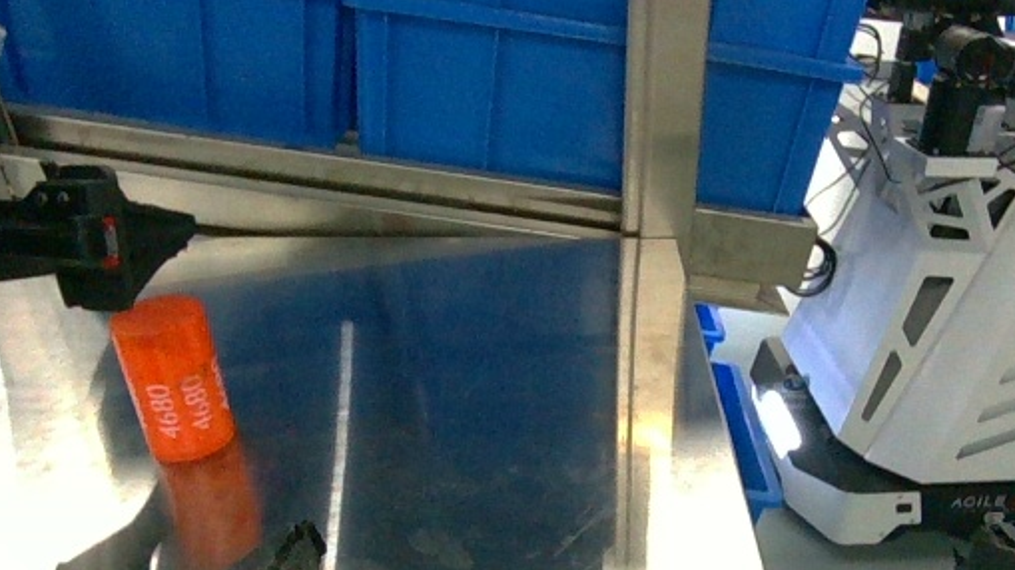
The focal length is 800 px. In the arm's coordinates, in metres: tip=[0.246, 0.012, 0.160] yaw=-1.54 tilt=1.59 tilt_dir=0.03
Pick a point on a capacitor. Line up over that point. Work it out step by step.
Capacitor: pixel (178, 393)
Where the gripper would land: below the image
Offset right in the image ≈ -0.218 m
Offset up in the image ≈ 0.286 m
Image right, in the arm's axes = (cos(yaw), sin(yaw)) = (cos(-1.54), sin(-1.54)) = (0.031, -1.000)
Image up, in the arm's axes = (-sin(yaw), cos(yaw)) = (1.000, 0.031)
Move = offset right * image right + offset up * image up = -0.218 * (0.031, -1.000) + 0.286 * (1.000, 0.031) = (0.279, 0.227) m
New position = tip + move = (0.246, 0.012) + (0.279, 0.227) = (0.525, 0.239) m
Length of the move = sqrt(0.279^2 + 0.227^2) = 0.360 m
Already lined up (within 0.02 m)? 0.360 >= 0.02, so no
